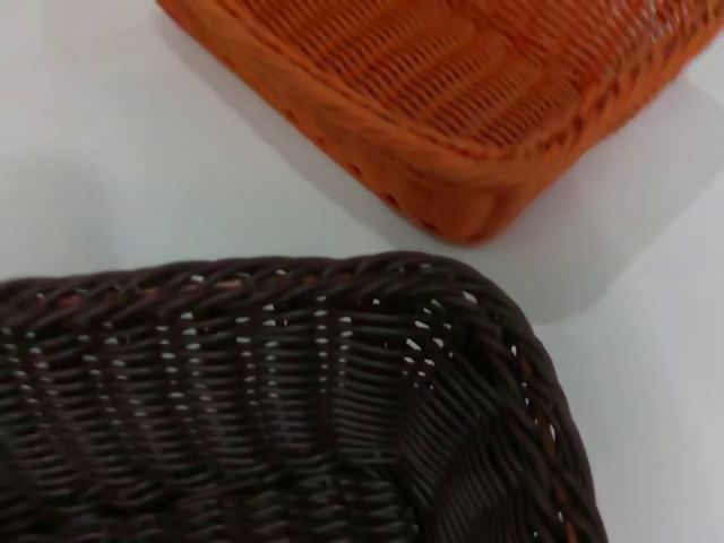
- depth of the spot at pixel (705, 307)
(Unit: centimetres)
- 32.0 centimetres
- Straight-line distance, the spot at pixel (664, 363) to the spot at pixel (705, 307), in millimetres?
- 39 millimetres
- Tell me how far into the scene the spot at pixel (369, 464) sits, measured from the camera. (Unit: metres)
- 0.261 metres
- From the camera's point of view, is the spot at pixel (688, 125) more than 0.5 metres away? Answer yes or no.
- no
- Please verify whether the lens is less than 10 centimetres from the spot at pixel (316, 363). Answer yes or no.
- no
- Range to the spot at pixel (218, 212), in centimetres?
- 33.0 centimetres
